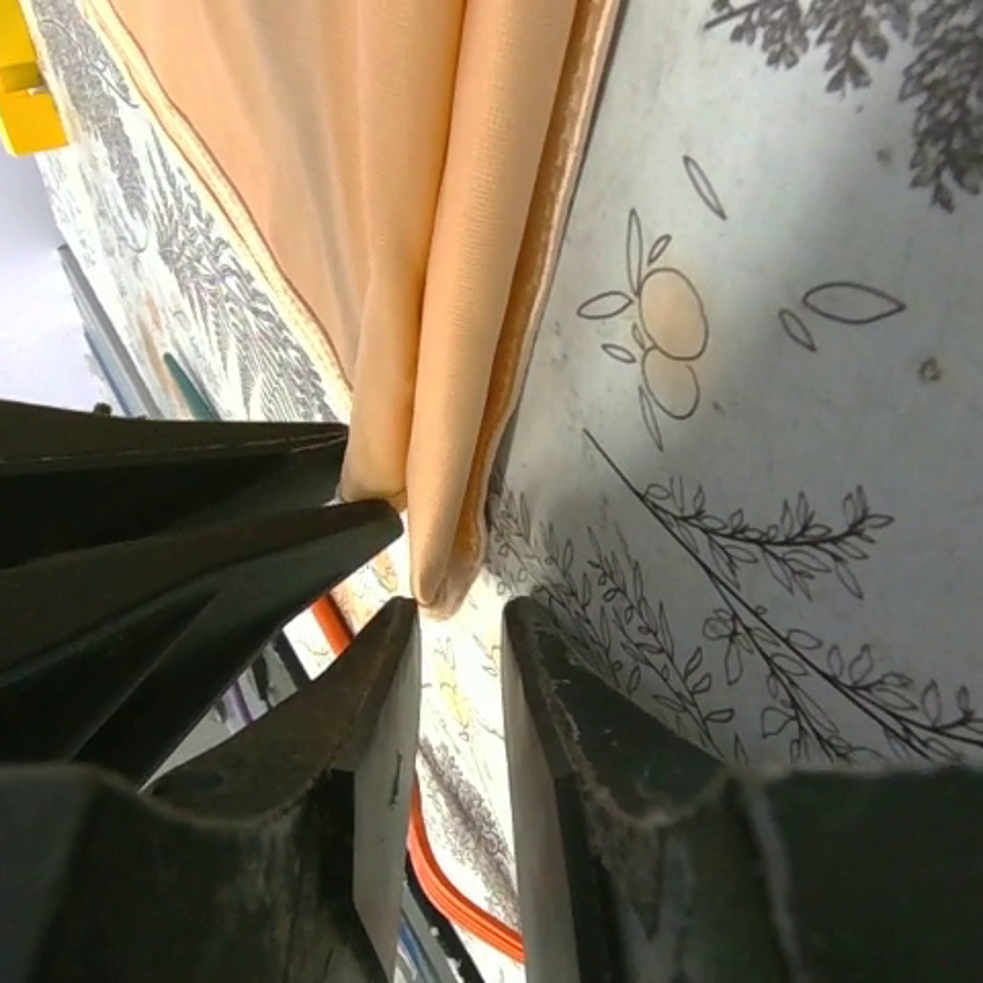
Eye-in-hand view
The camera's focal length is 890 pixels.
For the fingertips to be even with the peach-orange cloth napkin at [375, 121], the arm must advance 3.0 centimeters.
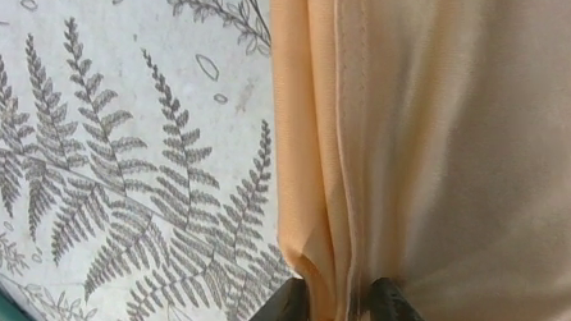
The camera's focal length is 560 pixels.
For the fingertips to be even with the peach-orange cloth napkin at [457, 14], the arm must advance 2.6 centimeters.
